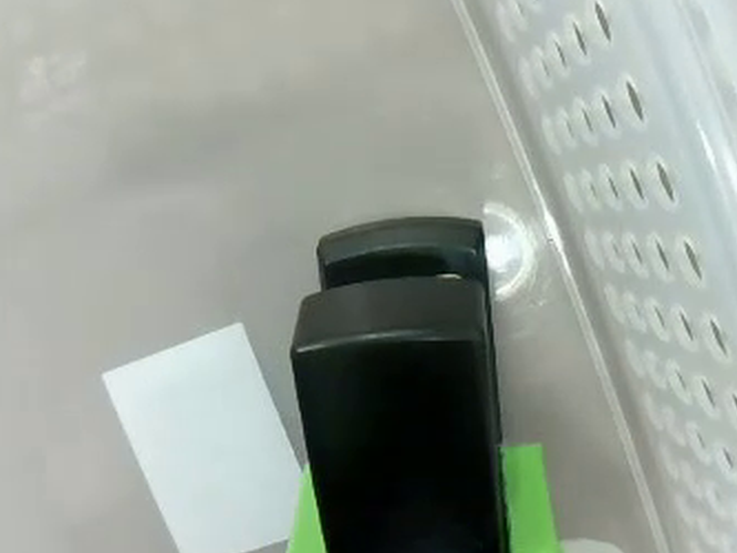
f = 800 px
Figure out the length of the white label @ (200, 419). 50 mm
how far the basket @ (27, 91) from the white label @ (200, 419) 85 mm
